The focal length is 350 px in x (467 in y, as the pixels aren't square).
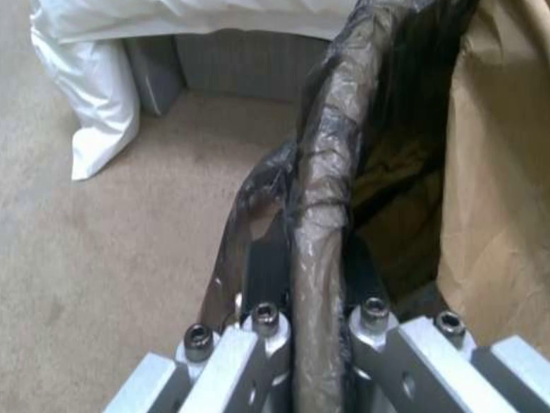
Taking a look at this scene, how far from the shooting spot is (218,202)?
679 millimetres

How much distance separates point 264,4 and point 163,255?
1.189 feet

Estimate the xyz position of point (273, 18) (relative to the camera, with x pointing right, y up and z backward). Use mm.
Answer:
(-3, 216, -536)

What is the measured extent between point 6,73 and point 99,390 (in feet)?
2.589

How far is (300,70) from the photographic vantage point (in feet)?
2.413

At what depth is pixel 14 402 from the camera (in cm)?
50.7

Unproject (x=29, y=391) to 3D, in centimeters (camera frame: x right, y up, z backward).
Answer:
(-37.6, -21.3, -51.4)

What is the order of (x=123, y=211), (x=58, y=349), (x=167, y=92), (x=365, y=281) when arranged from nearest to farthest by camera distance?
1. (x=365, y=281)
2. (x=58, y=349)
3. (x=123, y=211)
4. (x=167, y=92)

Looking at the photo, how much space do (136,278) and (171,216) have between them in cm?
11.2

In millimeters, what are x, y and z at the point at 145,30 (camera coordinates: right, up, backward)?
(-228, 232, -610)

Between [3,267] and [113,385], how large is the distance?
0.303m

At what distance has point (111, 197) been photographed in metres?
0.698

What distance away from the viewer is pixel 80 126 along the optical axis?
2.657 ft

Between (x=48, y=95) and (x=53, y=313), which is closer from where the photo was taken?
(x=53, y=313)

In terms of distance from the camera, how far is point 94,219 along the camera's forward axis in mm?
673

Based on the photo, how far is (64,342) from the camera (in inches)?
21.72

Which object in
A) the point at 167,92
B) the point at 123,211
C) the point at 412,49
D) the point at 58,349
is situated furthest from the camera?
the point at 167,92

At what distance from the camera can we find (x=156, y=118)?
0.804m

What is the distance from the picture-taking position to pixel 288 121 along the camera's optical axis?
2.568ft

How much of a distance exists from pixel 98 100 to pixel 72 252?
0.764 ft

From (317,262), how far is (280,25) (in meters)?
0.494

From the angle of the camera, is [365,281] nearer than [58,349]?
Yes

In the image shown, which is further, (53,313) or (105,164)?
(105,164)
